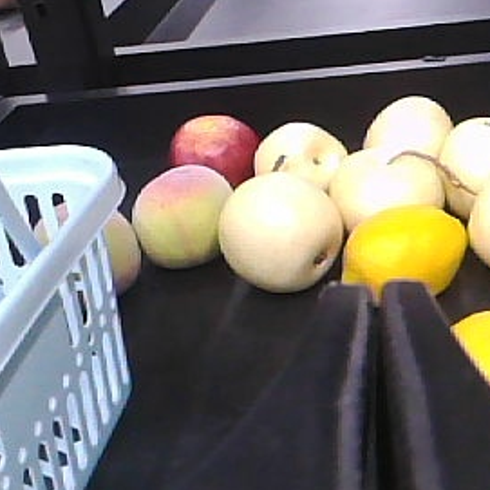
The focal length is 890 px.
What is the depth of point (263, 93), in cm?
82.1
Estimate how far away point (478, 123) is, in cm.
67.7
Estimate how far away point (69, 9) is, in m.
0.850
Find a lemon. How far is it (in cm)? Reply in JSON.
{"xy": [411, 243], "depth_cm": 57.0}
